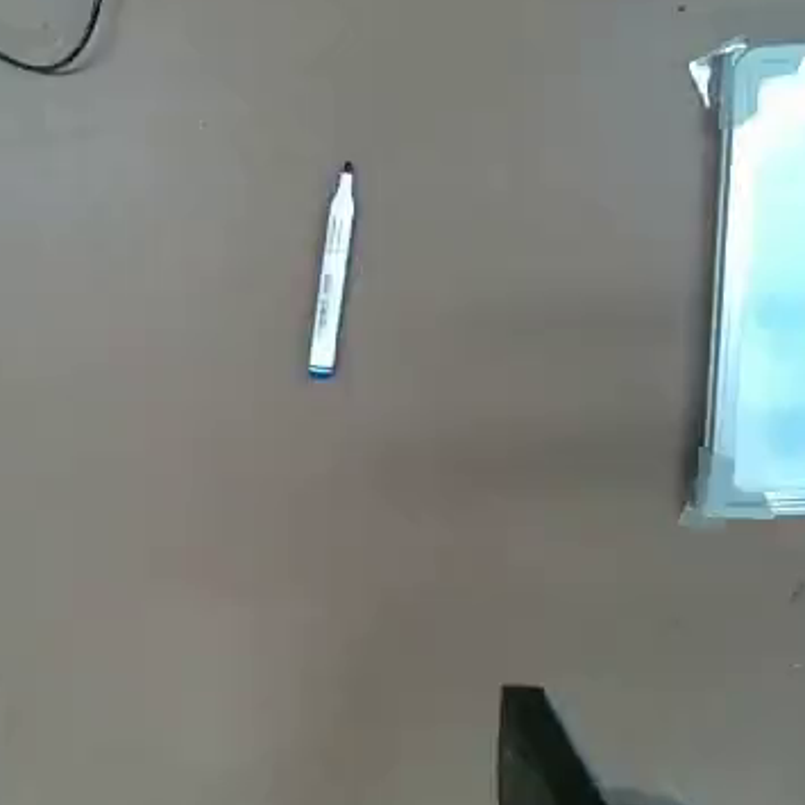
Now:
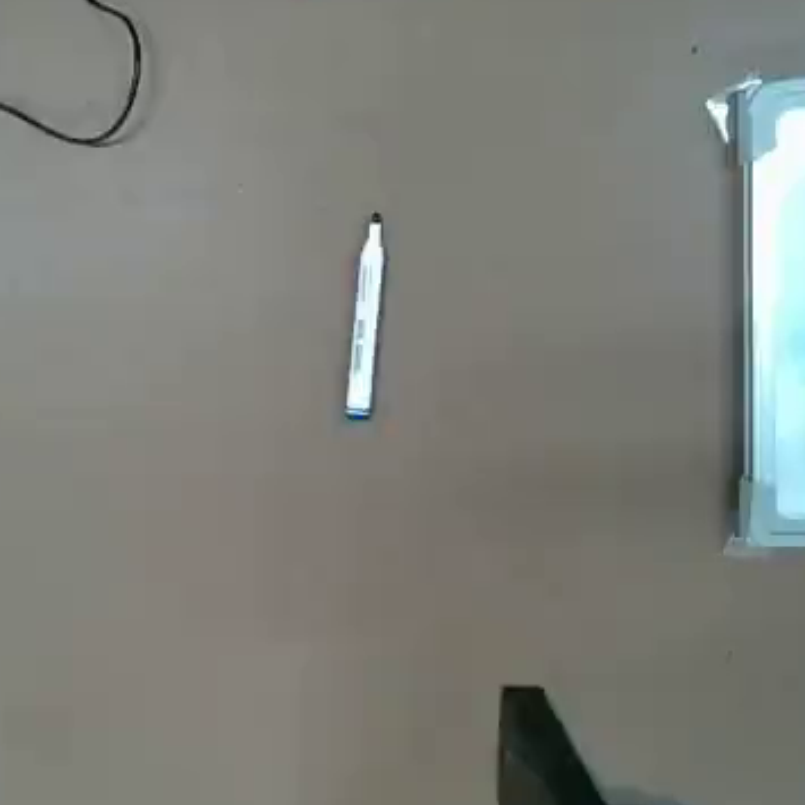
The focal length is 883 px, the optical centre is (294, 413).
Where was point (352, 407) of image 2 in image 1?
[315, 365]
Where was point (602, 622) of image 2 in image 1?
[556, 589]
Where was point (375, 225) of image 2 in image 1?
[346, 175]
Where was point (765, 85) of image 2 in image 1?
[751, 49]
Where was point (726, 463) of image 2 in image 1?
[686, 433]
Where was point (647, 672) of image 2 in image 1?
[598, 639]
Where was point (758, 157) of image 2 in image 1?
[739, 123]
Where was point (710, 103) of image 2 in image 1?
[693, 65]
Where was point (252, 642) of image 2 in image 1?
[203, 604]
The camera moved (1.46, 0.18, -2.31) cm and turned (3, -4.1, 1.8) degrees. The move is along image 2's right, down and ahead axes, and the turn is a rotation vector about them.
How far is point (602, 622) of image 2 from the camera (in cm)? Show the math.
Match in image 1: (556, 589)
Lens distortion: small
Without the rotation = (556, 589) rotated by (-3, 4.1, -1.8) degrees = (636, 633)
Shift in x = 636 - 602 = 34 px
Pixels from centre = 636 - 294 = 342 px
Depth = (focal length * move right - pixels from centre * move ahead) / shift = (883 * 1.46 - 342 * (-2.31)) / 34 = (1289.18 - (-790.02)) / 34 = 2079.2 / 34 = 61.2 cm
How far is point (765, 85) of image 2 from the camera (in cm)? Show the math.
Match in image 1: (751, 49)
Lens distortion: small
Without the rotation = (751, 49) rotated by (-3, 4.1, -1.8) degrees = (812, 73)
Shift in x = 812 - 765 = 47 px
Pixels from centre = 812 - 294 = 518 px
Depth = (focal length * move right - pixels from centre * move ahead) / shift = (883 * 1.46 - 518 * (-2.31)) / 47 = (1289.18 - (-1196.58)) / 47 = 2485.76 / 47 = 52.9 cm
